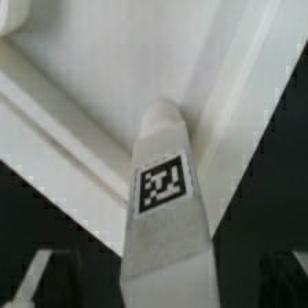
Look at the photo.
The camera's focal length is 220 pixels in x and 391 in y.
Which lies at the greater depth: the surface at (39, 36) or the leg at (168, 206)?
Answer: The surface at (39, 36) is farther.
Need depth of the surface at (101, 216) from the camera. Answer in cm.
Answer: Looks like 14.1cm.
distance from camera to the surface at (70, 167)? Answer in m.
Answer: I'd say 0.133m.
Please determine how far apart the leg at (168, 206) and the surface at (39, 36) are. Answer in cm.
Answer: About 11.0cm, straight-line.
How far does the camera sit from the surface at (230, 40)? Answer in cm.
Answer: 14.6cm from the camera.
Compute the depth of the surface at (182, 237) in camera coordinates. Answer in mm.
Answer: Its depth is about 75mm.
